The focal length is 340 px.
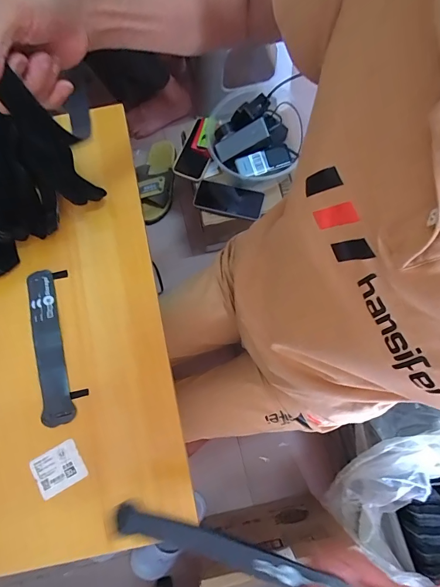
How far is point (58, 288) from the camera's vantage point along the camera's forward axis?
443 millimetres

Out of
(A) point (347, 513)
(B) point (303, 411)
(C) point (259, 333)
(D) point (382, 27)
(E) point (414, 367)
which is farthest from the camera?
(A) point (347, 513)

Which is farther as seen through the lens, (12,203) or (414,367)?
(12,203)

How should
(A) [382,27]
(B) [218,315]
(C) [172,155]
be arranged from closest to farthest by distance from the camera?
(A) [382,27] → (B) [218,315] → (C) [172,155]

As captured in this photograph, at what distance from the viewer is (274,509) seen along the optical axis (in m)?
0.768

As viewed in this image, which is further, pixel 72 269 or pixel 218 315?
pixel 218 315

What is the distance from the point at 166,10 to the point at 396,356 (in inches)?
13.56

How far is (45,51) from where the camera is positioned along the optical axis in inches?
9.86

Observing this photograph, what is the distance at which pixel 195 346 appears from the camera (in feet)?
1.826

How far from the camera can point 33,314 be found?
43.1 centimetres

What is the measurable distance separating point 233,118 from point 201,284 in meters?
0.483

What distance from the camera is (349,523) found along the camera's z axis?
2.163ft

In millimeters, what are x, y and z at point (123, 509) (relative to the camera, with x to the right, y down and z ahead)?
(-89, 198, 288)

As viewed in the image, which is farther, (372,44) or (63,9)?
(63,9)

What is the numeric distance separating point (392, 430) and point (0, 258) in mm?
671

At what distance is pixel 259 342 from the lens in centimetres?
43.0

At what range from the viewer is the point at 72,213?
0.466 meters

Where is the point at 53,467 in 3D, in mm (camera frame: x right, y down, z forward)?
(-201, 210, 380)

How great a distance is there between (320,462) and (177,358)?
0.531 m

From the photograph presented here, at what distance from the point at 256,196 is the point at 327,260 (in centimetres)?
59.3

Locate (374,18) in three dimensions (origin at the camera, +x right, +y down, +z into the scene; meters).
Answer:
(0.087, -0.155, 0.209)

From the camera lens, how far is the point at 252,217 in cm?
81.4

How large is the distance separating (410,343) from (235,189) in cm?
67.6
